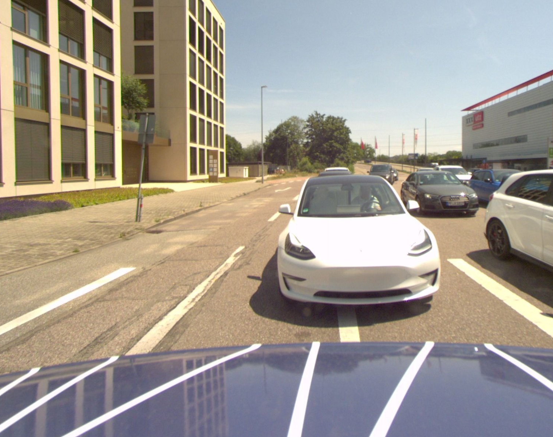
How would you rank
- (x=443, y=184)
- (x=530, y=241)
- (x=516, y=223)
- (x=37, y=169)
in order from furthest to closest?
(x=37, y=169)
(x=443, y=184)
(x=516, y=223)
(x=530, y=241)

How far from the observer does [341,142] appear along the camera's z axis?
74.1 meters

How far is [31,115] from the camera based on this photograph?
57.0ft

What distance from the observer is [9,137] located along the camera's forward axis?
1625 cm

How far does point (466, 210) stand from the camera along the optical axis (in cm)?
929

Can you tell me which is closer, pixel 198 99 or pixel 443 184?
pixel 443 184

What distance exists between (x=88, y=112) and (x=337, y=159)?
58927 mm

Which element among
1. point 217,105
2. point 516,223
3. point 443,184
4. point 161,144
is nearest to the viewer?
point 516,223

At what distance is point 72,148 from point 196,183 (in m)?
16.2

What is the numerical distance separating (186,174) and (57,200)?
1972 cm

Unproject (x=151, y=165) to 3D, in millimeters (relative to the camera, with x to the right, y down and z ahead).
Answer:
(-12764, -5721, 36681)

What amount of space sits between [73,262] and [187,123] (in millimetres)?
30258

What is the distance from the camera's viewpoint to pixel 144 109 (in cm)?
3436

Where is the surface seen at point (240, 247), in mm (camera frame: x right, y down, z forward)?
(-739, 594, 7899)

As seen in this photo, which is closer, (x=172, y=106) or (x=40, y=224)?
(x=40, y=224)

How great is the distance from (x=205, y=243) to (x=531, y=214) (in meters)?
6.83

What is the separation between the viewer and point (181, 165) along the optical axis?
119ft

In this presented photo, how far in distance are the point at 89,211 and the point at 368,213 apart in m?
13.4

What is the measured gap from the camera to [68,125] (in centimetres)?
1963

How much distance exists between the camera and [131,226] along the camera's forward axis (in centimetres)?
1137

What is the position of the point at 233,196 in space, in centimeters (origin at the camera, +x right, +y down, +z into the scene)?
(-259, -152, 2193)

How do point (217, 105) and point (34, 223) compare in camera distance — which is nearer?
point (34, 223)

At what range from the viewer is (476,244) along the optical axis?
6616 millimetres
